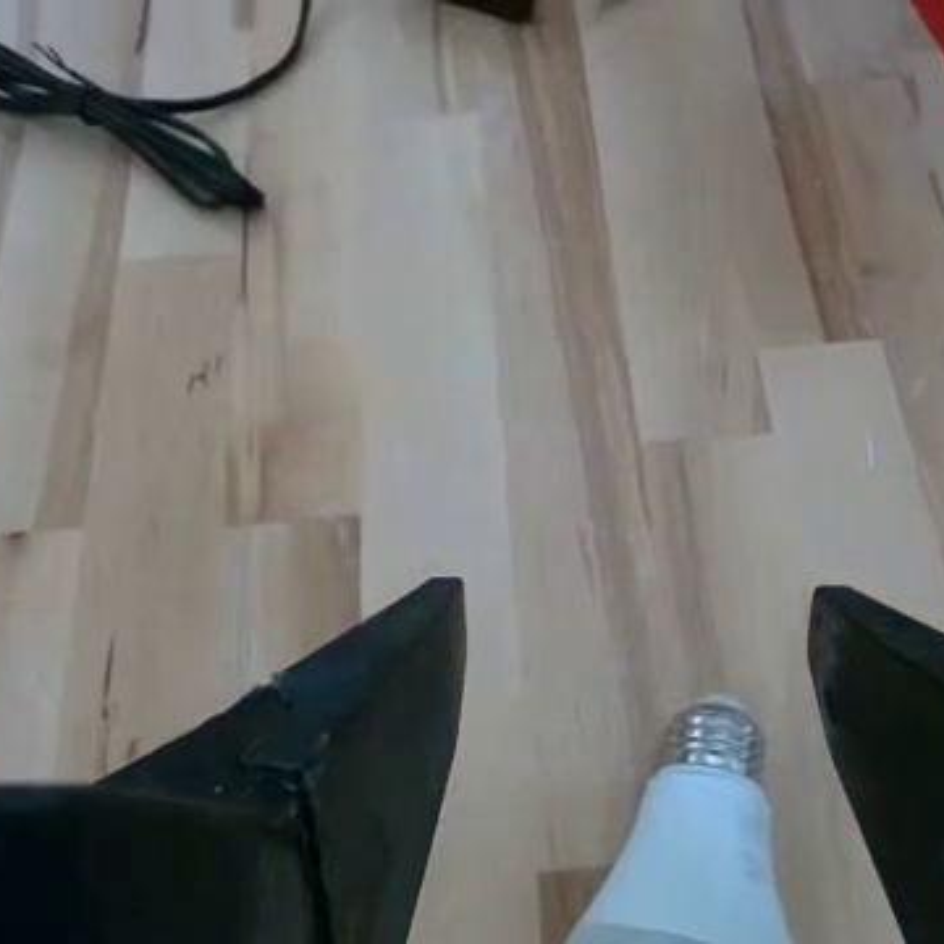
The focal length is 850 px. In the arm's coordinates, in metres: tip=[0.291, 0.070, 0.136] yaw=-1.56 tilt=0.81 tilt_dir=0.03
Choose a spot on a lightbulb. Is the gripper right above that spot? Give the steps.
Lightbulb: pixel (680, 837)
Spot straight below the gripper: (618, 772)
Offset right in the image ≈ 0.013 m
Offset up in the image ≈ -0.019 m
Image right, in the arm's axes = (cos(yaw), sin(yaw)) = (cos(-1.56), sin(-1.56)) = (0.011, -1.000)
Image up, in the arm's axes = (-sin(yaw), cos(yaw)) = (1.000, 0.011)
Move = offset right × image right + offset up × image up = 0.013 × (0.011, -1.000) + (-0.019) × (1.000, 0.011) = (-0.019, -0.013) m
Target = tip + move = (0.291, 0.070) + (-0.019, -0.013) = (0.272, 0.057) m
Distance to move = √((-0.019)² + (-0.013)²) = 0.023 m
Lined up (within 0.02 m)? 0.023 ≥ 0.02, so no
